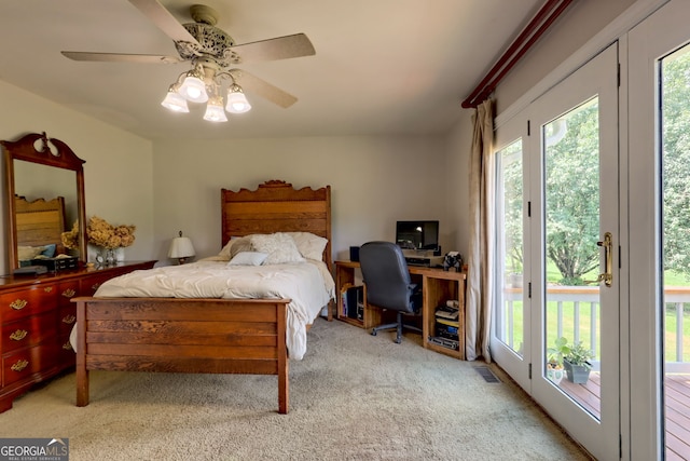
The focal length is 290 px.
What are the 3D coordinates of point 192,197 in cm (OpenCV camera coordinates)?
(-215, -47, 402)

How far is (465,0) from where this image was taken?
1.50 metres

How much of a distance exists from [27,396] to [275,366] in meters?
1.85

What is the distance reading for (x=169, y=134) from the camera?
3.75 metres

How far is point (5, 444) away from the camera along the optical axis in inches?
62.9

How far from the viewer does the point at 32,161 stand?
2.52 meters

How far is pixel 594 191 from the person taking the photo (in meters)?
1.45

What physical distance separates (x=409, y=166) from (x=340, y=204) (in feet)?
3.51

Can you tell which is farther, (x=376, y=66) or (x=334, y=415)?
(x=376, y=66)

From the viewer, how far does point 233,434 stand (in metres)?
1.63

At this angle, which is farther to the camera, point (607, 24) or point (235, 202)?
point (235, 202)

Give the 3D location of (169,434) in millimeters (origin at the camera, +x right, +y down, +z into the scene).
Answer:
(-1003, 1167, 1635)

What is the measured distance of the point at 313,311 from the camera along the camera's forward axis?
2486mm

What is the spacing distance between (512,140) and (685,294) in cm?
139

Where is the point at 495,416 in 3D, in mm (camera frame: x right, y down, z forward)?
(932, 1149, 1770)

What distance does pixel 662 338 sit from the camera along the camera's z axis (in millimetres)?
1121

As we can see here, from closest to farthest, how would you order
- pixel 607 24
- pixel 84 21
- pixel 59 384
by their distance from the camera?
1. pixel 607 24
2. pixel 84 21
3. pixel 59 384

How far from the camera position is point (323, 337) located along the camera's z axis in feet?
10.1

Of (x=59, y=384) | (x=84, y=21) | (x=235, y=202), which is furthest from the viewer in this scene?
(x=235, y=202)

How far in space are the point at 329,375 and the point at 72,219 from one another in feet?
9.63

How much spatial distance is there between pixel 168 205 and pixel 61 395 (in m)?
2.56

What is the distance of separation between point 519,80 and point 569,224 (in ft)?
3.60
